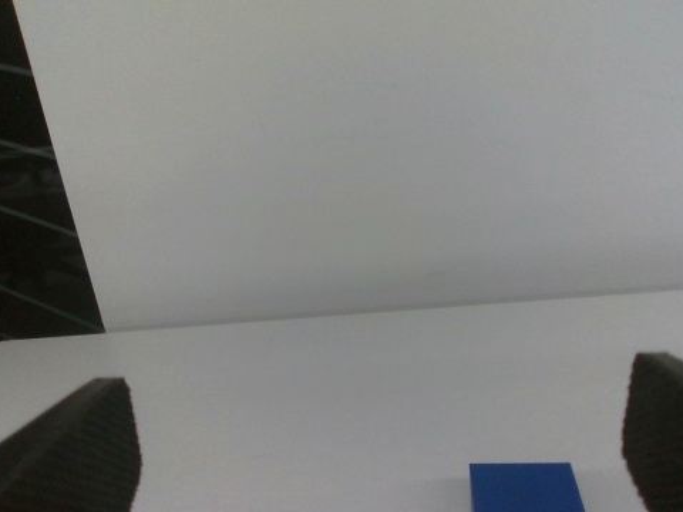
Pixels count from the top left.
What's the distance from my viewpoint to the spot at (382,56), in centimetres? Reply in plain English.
From the viewpoint of this photo, the spot at (382,56) is 56.5 cm away.
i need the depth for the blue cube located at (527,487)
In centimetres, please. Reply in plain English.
The range from the camera to the blue cube located at (527,487) is 31.7 cm.
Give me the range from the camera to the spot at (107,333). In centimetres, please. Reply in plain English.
The camera is separated from the spot at (107,333) by 67.9 cm.
